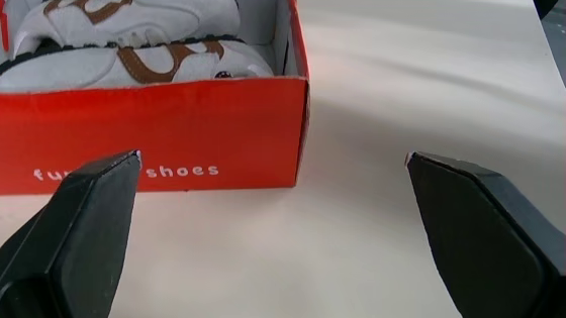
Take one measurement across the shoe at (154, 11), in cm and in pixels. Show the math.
True size ≈ 14.9 cm
Edge pixels: (19, 29), (235, 1)
Apparent size = √((235 − 19)² + (29 − 1)²) = 218 px
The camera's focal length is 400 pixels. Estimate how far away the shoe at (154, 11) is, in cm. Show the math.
Distance = focal length × true size ÷ apparent size = 400 × 14.9 ÷ 218 = 27.3 cm
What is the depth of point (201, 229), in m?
0.212
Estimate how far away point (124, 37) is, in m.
0.259
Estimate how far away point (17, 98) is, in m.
0.181
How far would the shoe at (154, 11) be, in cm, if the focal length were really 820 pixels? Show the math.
Distance = focal length × true size ÷ apparent size = 820 × 14.9 ÷ 218 = 56.0 cm
